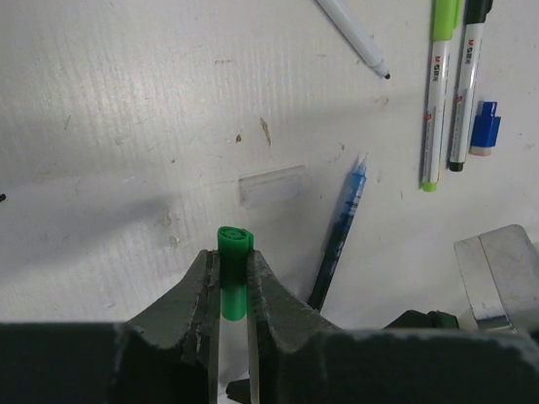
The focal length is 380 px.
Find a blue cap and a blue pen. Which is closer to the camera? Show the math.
Blue cap: pixel (485, 123), depth ≈ 28.1 cm
Blue pen: pixel (341, 228), depth ≈ 23.6 cm
Depths: 23.6 < 28.1
Answer: blue pen
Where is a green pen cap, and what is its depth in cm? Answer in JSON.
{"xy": [235, 242], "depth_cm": 13.5}
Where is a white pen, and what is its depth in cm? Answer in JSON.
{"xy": [345, 18], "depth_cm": 19.2}
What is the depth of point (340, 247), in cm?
23.8
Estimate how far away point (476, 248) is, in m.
0.14
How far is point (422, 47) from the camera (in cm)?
23.5
